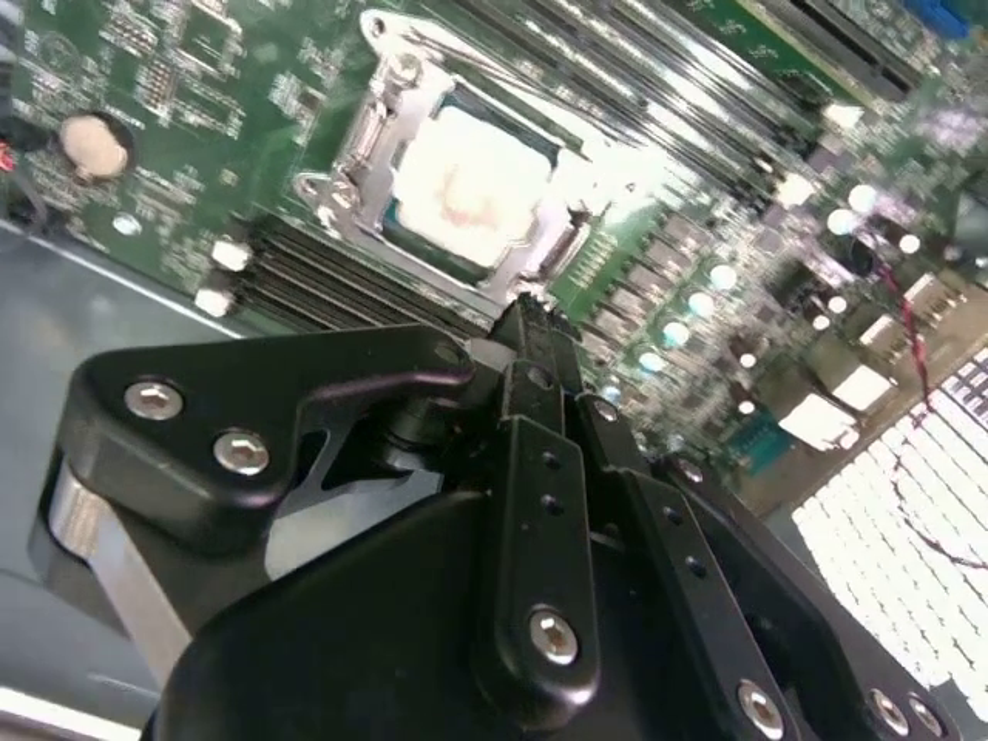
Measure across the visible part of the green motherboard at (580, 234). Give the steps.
Real size ~ 31.1 cm
Opposite edges: (74, 234), (950, 234)
Size in pixels = 950 - 74 = 876 px
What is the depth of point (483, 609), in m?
0.065
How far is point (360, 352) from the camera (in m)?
0.098
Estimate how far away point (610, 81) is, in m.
0.188
